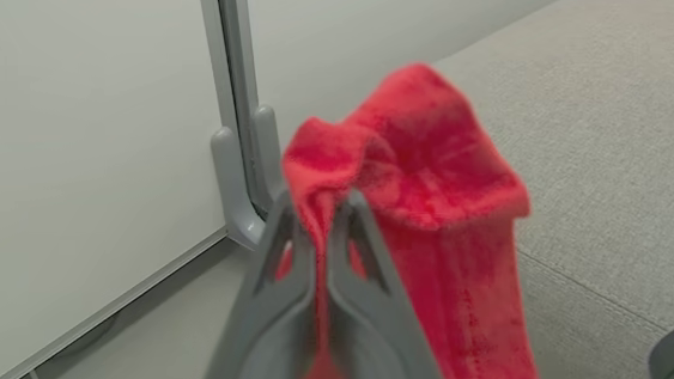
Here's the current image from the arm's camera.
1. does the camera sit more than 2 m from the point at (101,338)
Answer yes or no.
no
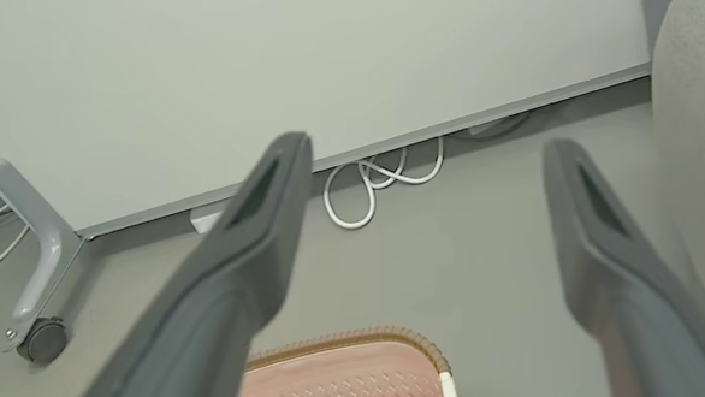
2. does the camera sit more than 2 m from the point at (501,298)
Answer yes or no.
no
